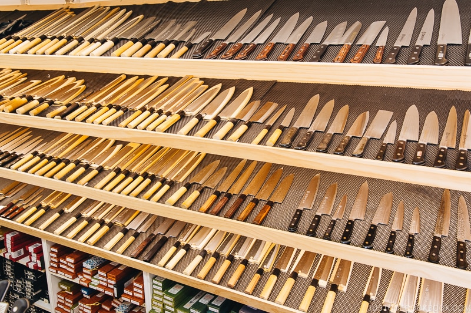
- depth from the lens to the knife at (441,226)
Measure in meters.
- 2.571m from the camera.
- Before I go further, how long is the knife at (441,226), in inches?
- Maybe 12.6in.
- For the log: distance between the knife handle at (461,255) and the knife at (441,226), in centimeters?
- That's roughly 18.5cm.
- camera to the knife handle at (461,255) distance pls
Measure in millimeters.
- Somewhere near 2415mm.
